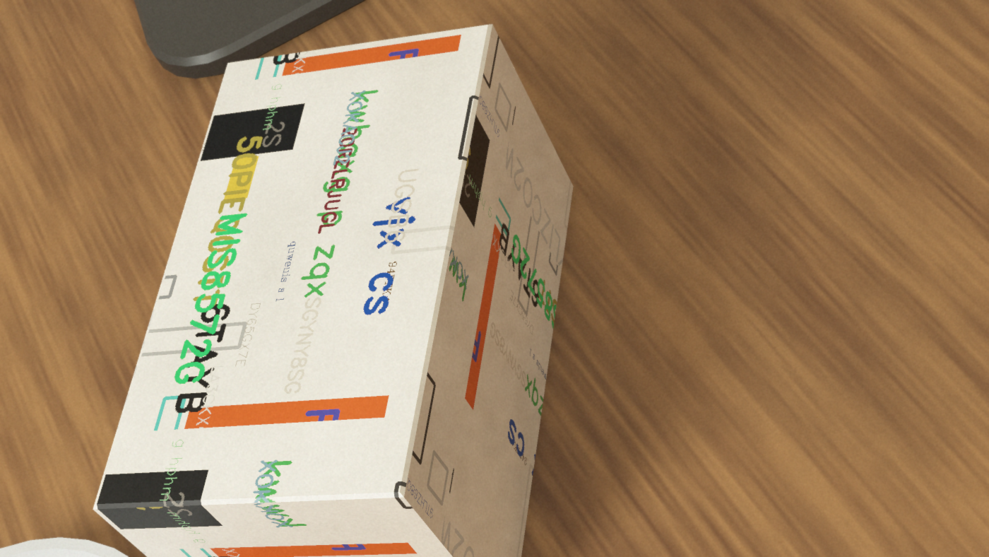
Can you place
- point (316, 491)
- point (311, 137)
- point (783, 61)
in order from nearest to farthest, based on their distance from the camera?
point (316, 491), point (311, 137), point (783, 61)

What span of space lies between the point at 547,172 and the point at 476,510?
10.5 centimetres

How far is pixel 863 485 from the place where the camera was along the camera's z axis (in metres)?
0.373

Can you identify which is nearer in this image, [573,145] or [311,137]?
[311,137]

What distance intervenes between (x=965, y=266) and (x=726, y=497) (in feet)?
0.267

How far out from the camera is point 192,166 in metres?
0.514

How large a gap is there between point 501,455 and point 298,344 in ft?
0.186

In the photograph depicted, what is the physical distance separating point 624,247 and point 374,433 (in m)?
0.118

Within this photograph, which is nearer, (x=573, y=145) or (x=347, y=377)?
(x=347, y=377)

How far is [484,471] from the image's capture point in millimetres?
375

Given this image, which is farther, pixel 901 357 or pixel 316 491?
pixel 901 357

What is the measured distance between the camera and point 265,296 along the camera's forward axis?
37.6 cm

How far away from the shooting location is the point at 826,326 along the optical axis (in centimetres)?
40.0

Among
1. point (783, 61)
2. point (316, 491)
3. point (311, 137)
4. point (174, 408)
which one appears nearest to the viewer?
point (316, 491)

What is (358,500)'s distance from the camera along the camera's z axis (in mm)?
336

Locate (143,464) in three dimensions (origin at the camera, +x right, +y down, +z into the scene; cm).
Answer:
(-7.7, 4.1, 36.0)

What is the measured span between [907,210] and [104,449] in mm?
227

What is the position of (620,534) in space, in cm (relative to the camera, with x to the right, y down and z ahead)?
(3.0, 6.0, 38.7)

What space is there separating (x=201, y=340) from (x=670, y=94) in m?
0.159

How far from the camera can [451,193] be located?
0.375 meters

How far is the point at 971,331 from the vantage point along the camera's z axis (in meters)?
0.386

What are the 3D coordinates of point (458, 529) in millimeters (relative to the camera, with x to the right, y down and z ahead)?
(-8, 55, 358)

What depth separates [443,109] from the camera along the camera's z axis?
0.391 meters
